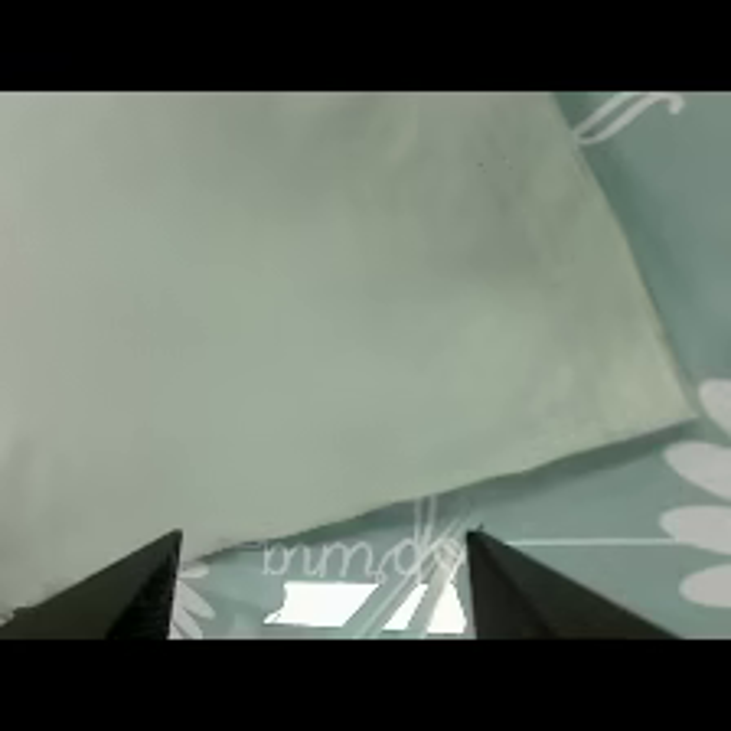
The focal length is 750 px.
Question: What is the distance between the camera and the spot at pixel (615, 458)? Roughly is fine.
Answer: 219mm

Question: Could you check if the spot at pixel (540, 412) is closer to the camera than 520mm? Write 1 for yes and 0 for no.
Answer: 1

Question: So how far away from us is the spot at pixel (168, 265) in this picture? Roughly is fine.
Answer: 286mm

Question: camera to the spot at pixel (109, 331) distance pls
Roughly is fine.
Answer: 319mm

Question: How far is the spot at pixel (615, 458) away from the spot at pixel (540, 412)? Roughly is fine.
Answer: 25mm

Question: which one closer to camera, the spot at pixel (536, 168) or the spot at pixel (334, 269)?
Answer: The spot at pixel (536, 168)

